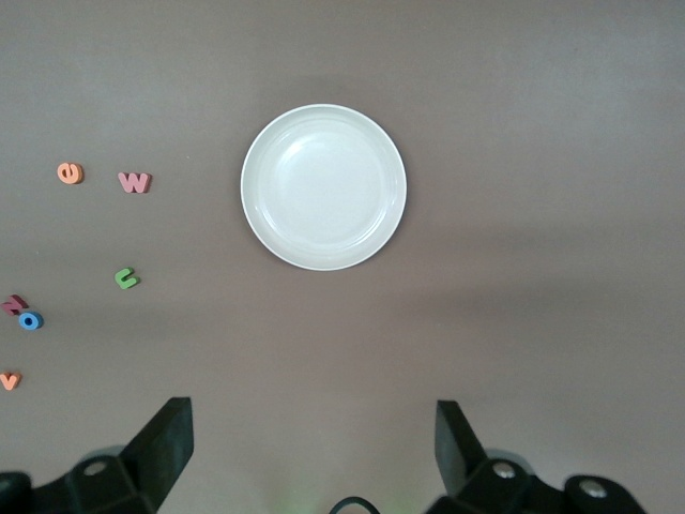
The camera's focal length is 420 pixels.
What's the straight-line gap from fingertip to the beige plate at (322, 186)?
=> About 15.1 in
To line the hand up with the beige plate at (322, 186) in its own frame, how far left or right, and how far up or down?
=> Left: 0.5 in, then up: 4.2 in
